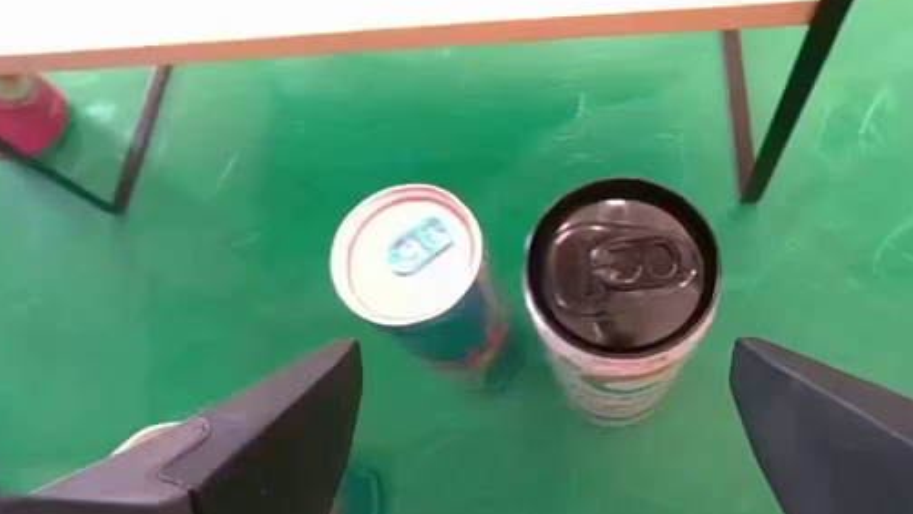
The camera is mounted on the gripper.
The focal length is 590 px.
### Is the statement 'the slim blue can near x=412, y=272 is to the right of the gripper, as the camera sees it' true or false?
False.

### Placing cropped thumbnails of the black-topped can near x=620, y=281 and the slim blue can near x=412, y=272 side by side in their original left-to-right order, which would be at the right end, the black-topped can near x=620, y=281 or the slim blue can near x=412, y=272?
The black-topped can.

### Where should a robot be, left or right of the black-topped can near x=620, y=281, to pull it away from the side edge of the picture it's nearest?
Left.

